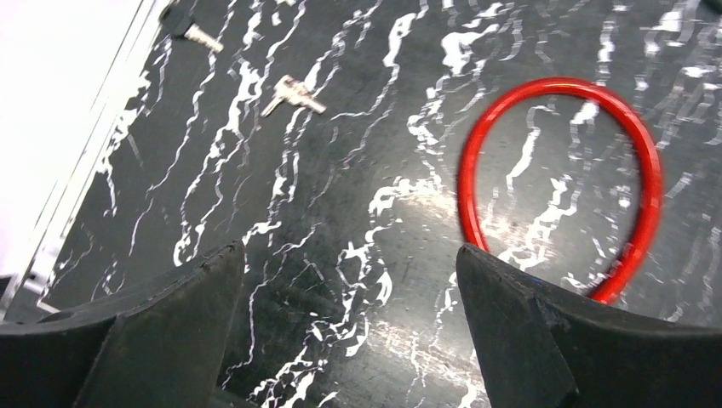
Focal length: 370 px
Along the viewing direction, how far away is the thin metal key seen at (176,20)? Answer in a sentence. That's 332 millimetres.
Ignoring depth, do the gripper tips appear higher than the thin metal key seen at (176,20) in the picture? No.
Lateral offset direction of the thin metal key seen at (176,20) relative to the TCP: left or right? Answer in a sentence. For the thin metal key seen at (176,20), it's left.
